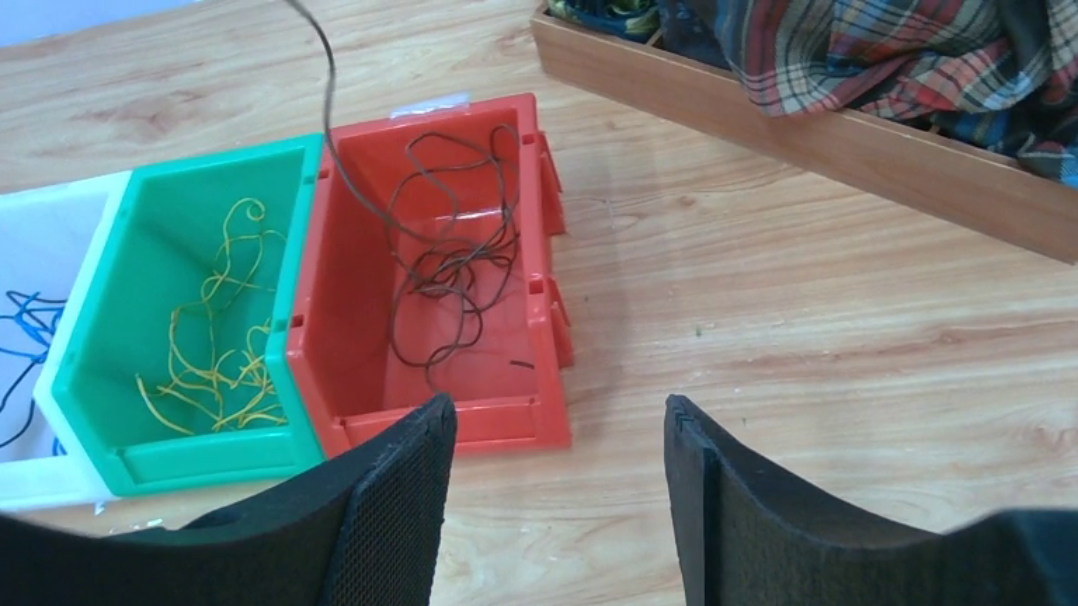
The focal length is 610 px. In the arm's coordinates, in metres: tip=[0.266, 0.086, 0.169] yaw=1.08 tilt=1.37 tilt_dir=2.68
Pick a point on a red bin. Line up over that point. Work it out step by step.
Red bin: at (535, 406)
Where the gripper would land: (635, 533)
Error right in the picture ≈ -0.038 m
Error up in the picture ≈ 0.049 m
Picture right, in the arm's axes = (cos(yaw), sin(yaw)) = (cos(1.08), sin(1.08)) = (0.471, 0.882)
Picture up, in the arm's axes = (-sin(yaw), cos(yaw)) = (-0.882, 0.471)
Move = error right × picture right + error up × picture up = -0.038 × (0.471, 0.882) + 0.049 × (-0.882, 0.471) = (-0.061, -0.010) m
Target = tip + move = (0.266, 0.086) + (-0.061, -0.010) = (0.205, 0.076) m
Length of the move = √((-0.061)² + (-0.010)²) = 0.062 m
Lined up to begin with (within 0.02 m)? 0.062 ≥ 0.02, so no
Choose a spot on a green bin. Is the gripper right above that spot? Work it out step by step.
Green bin: at (101, 338)
Where the gripper would land: (635, 533)
Error right in the picture ≈ -0.258 m
Error up in the picture ≈ 0.089 m
Picture right, in the arm's axes = (cos(yaw), sin(yaw)) = (cos(1.08), sin(1.08)) = (0.471, 0.882)
Picture up, in the arm's axes = (-sin(yaw), cos(yaw)) = (-0.882, 0.471)
Move = error right × picture right + error up × picture up = -0.258 × (0.471, 0.882) + 0.089 × (-0.882, 0.471) = (-0.200, -0.186) m
Target = tip + move = (0.266, 0.086) + (-0.200, -0.186) = (0.066, -0.100) m
Length of the move = √((-0.200)² + (-0.186)²) = 0.273 m
Lined up (within 0.02 m)? 0.273 ≥ 0.02, so no
